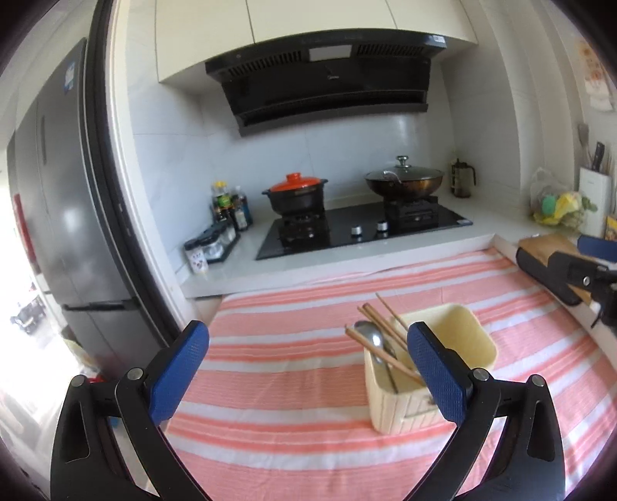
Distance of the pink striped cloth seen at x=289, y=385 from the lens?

373 millimetres

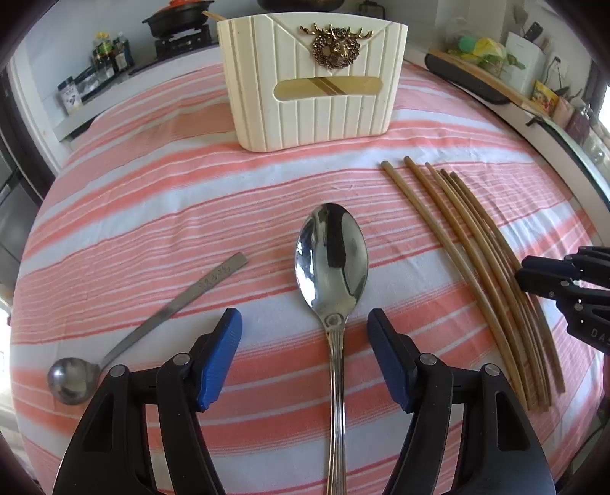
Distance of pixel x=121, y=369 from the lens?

62 millimetres

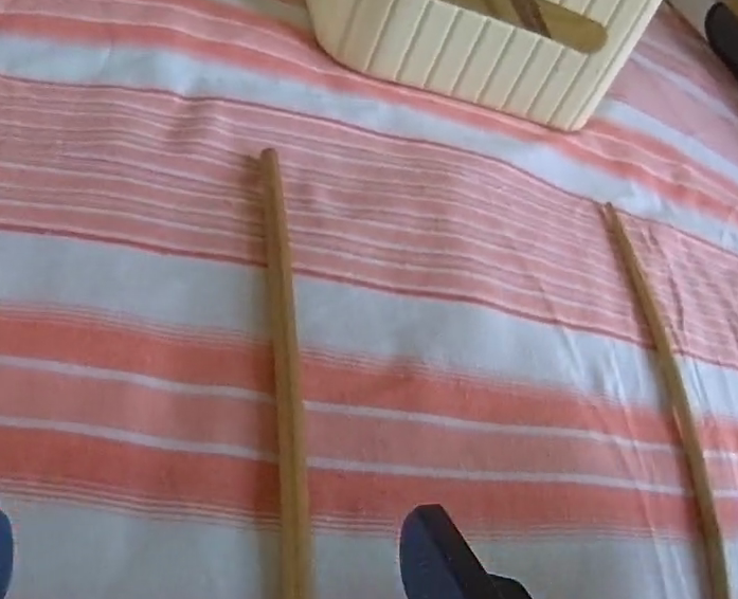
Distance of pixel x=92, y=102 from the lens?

221 millimetres

